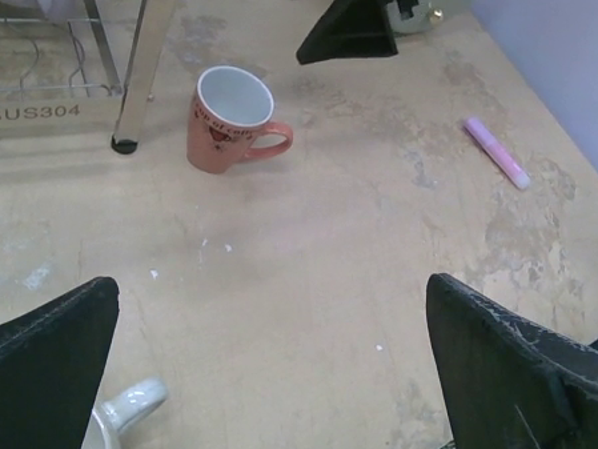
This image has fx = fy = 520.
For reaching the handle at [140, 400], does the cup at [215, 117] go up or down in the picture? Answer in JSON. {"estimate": "down"}
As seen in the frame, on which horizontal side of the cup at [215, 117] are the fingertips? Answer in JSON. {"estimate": "right"}
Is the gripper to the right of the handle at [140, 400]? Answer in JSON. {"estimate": true}
